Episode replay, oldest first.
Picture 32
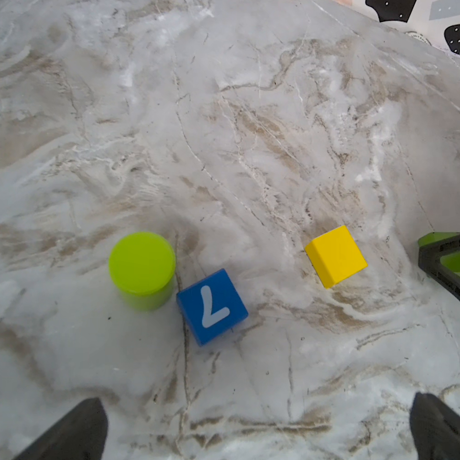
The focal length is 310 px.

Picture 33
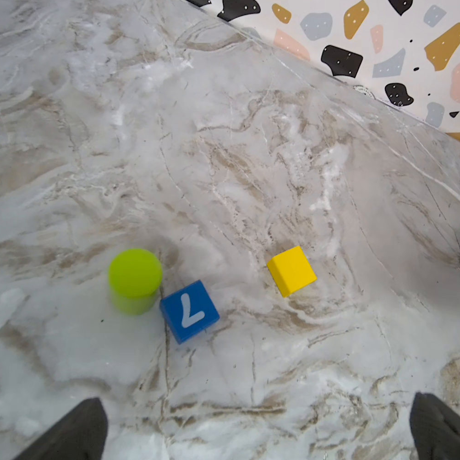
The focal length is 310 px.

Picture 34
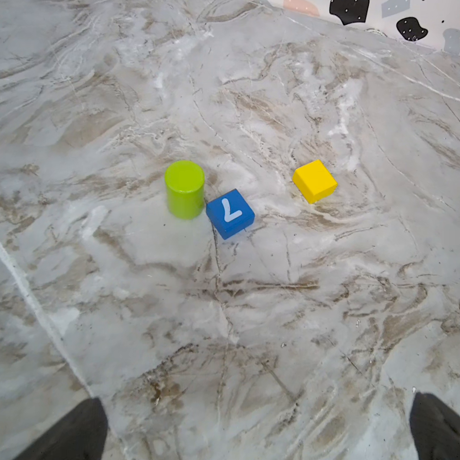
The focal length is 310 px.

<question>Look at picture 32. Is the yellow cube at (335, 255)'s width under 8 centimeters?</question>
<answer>Yep</answer>
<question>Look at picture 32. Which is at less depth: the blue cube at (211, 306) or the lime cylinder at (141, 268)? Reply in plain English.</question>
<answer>I'd say the lime cylinder.</answer>
